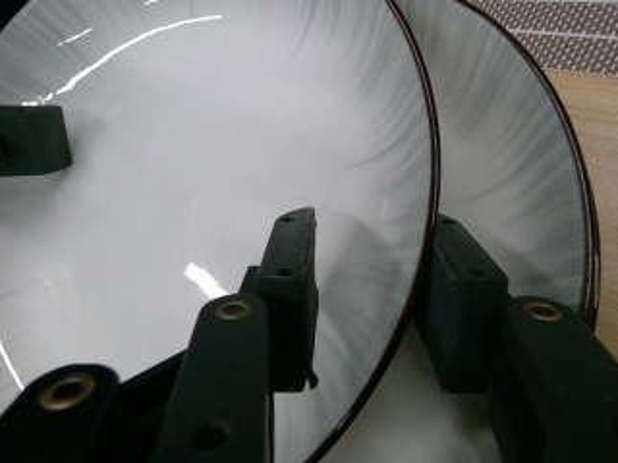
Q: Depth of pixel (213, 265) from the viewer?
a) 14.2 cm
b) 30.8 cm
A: a
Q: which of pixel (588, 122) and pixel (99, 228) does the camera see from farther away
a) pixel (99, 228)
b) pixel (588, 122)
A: a
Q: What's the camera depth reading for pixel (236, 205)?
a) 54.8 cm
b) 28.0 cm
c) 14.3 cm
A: c
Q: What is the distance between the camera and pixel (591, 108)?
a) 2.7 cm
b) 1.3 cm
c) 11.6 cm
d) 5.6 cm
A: c
